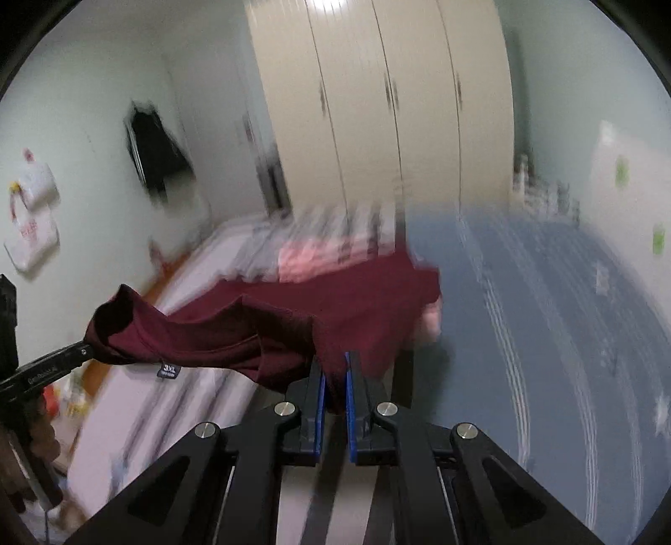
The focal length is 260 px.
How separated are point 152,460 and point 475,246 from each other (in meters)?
1.146

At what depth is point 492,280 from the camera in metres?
0.666

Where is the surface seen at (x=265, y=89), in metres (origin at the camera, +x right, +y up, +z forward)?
(-0.448, 1.284, 1.231)

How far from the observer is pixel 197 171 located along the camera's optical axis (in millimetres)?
2248

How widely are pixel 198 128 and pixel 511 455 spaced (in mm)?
3014

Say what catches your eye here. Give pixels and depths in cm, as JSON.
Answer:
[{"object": "tall cream wardrobe", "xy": [378, 109], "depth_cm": 125.0}, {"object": "blue sheet", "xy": [524, 319], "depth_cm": 53.7}]

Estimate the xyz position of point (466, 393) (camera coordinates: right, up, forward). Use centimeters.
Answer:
(25.8, -20.1, 43.8)

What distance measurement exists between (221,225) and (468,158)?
2521mm

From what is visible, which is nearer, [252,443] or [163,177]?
[252,443]

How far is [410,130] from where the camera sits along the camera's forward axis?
129.7 centimetres

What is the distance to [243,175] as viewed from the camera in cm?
222.4

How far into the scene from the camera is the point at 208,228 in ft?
8.565

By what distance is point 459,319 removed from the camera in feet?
1.924

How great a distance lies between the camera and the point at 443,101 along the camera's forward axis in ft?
3.692

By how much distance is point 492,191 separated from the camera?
1.402 meters

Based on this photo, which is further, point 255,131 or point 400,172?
point 255,131

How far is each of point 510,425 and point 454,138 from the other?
1537mm
